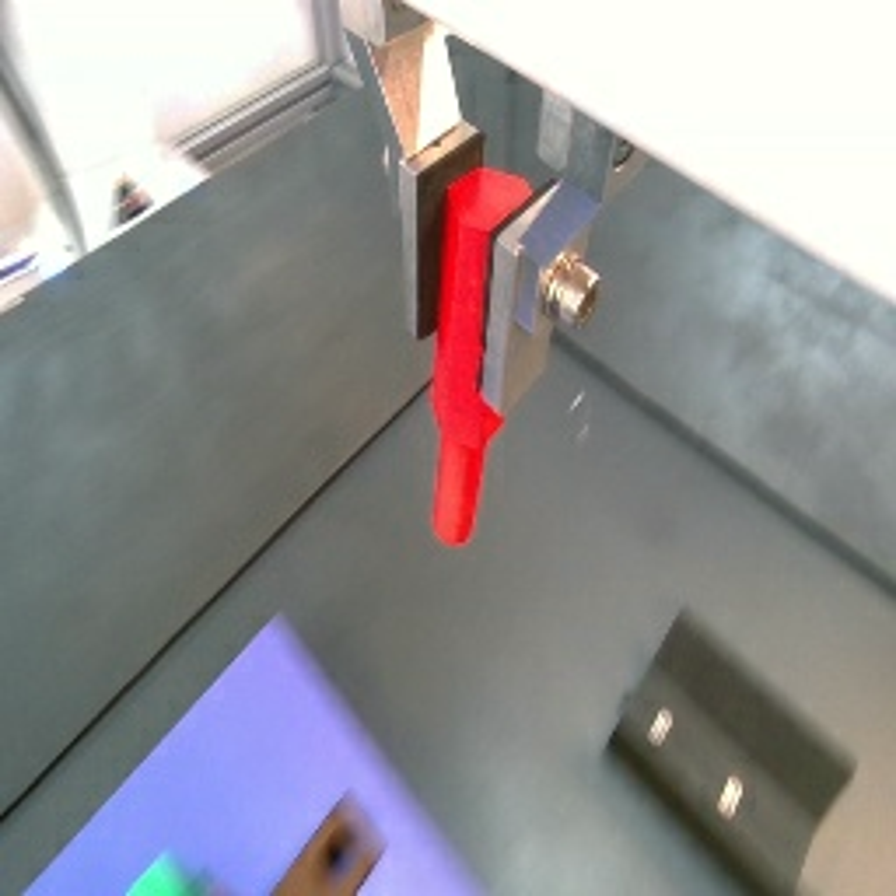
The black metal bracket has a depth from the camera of 35.9 centimetres.
